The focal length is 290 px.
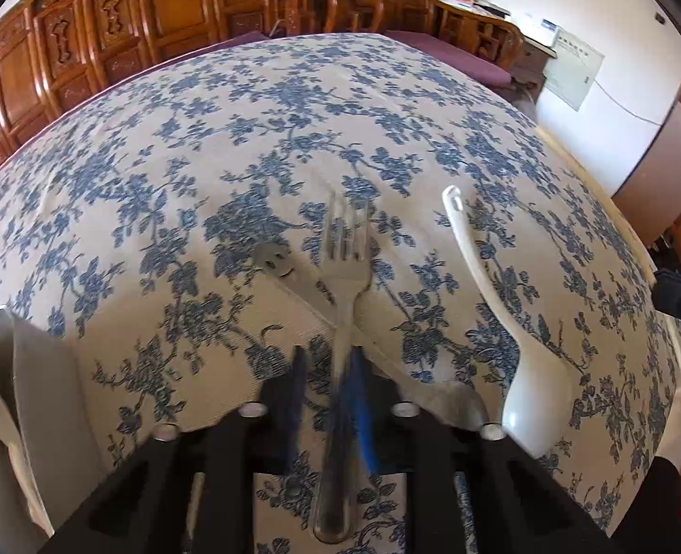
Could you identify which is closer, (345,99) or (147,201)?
(147,201)

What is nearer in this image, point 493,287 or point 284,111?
point 493,287

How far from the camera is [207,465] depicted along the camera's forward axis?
5.3cm

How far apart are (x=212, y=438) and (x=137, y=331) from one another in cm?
10.0

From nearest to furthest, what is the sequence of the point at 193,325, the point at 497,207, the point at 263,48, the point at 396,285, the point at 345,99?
the point at 193,325 < the point at 396,285 < the point at 497,207 < the point at 345,99 < the point at 263,48

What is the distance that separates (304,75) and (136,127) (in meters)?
0.210

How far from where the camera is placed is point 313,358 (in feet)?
0.426

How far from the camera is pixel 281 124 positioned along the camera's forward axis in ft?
0.732

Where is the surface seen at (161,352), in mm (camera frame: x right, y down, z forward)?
(-92, 38, 123)

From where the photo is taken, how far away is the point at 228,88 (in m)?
0.268

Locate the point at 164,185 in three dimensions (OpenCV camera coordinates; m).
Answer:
(-0.132, -0.070, 0.180)

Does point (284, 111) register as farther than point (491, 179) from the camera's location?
Yes

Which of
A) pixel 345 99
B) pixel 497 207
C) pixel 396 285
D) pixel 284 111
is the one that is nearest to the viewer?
pixel 396 285

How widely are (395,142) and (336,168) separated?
0.217 ft

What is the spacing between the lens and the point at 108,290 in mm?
135

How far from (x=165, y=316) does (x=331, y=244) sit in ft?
0.332

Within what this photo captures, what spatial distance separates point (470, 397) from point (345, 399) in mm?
63

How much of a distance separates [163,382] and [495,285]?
0.193 metres

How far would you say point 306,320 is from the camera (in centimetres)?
13.9

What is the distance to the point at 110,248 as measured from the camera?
15.0 cm

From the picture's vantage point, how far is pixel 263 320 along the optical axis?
13.7 cm

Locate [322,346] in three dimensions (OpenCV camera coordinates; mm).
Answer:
(-9, 33, 133)

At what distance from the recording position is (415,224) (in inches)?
6.94
